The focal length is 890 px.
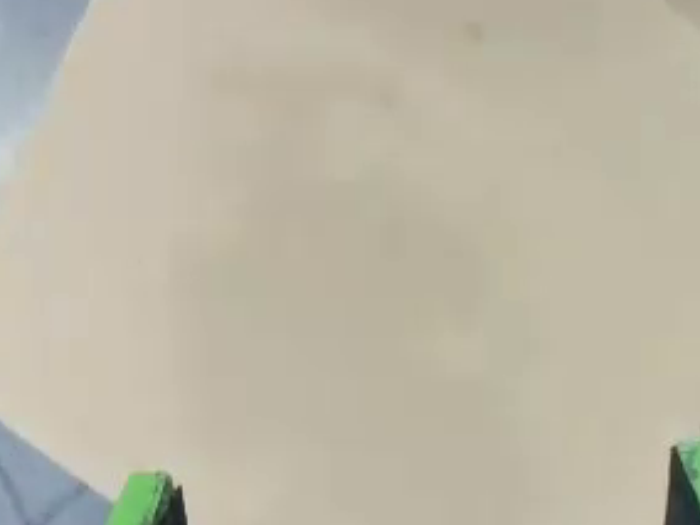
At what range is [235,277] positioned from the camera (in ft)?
1.644

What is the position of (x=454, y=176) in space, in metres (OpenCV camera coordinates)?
(0.055, -0.045, 0.462)

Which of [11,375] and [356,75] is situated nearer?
[356,75]

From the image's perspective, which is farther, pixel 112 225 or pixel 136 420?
pixel 136 420

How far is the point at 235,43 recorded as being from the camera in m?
0.461

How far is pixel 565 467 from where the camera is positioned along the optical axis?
500 millimetres

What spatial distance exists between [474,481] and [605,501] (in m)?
0.079

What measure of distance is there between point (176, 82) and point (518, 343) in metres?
0.236

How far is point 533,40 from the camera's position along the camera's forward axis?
43.4cm

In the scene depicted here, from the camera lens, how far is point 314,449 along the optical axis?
1.720ft

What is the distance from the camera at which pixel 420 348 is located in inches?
19.44

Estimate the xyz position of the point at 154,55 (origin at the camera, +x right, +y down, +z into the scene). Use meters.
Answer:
(-0.108, -0.112, 0.471)

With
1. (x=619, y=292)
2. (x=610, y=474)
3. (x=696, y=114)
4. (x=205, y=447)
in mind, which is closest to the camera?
(x=696, y=114)

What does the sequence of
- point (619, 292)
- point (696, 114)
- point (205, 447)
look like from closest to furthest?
point (696, 114) < point (619, 292) < point (205, 447)

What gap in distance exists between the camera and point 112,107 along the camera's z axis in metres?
0.484

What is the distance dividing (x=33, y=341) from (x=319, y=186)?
0.703 ft

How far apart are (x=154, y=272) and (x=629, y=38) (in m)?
0.293

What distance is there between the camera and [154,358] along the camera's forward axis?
52.5 centimetres

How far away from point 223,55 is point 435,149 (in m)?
0.124

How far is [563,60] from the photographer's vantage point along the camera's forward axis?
43.5cm

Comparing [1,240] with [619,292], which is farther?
[1,240]

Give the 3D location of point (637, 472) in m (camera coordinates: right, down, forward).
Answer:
(0.166, 0.124, 0.493)

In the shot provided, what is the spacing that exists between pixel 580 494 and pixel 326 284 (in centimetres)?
19.4
